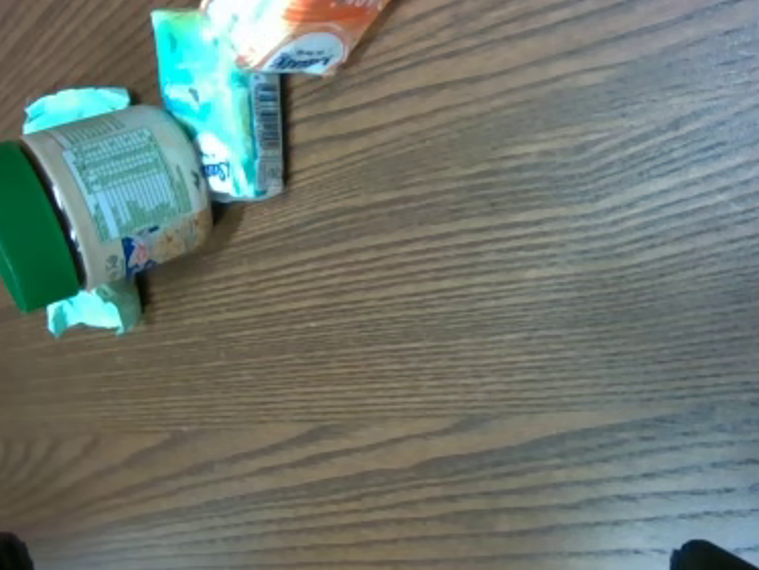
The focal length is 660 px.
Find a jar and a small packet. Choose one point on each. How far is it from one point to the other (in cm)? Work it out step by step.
Jar: pixel (84, 191), depth ≈ 24.5 cm
Small packet: pixel (220, 98), depth ≈ 25.4 cm
Difference in the image plane ≈ 6.2 cm
Depth difference = 25.4 - 24.5 = 0.9 cm
Straight-line distance = √(difference in the image plane² + depth difference²) = √(6.2² + 0.9²) = 6.3 cm
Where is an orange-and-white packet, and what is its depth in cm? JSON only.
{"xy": [295, 15], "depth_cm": 21.4}
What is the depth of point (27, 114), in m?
0.373
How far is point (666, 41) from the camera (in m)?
0.194
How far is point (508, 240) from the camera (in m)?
0.234
